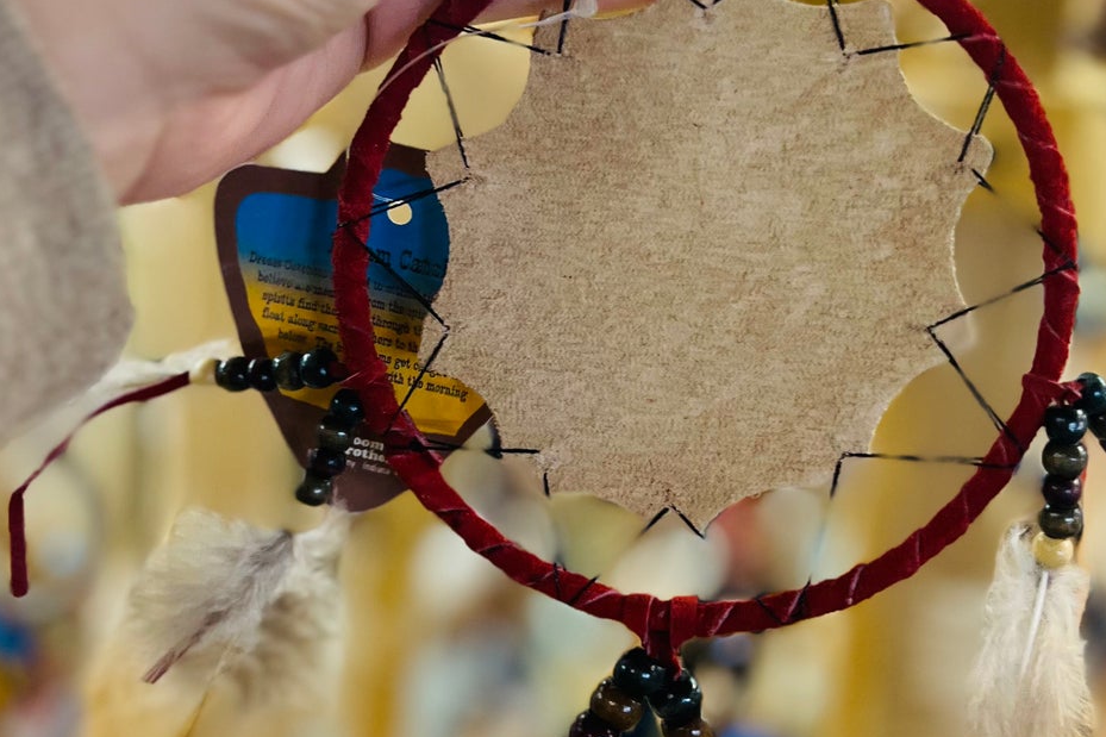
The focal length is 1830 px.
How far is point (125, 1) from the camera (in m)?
0.261
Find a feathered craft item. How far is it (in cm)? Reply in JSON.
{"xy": [1039, 662], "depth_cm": 28.0}
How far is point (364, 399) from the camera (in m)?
0.291
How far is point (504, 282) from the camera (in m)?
0.287
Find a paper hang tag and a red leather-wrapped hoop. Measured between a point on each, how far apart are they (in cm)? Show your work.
Paper hang tag: pixel (307, 308), depth: about 29.9 cm
Red leather-wrapped hoop: pixel (713, 611), depth: about 28.5 cm
Offset across the image: about 8.0 cm
Depth offset = 29.9 - 28.5 = 1.4 cm
Distance = sqrt(offset across the image^2 + depth offset^2) = sqrt(8.0^2 + 1.4^2) = 8.1 cm
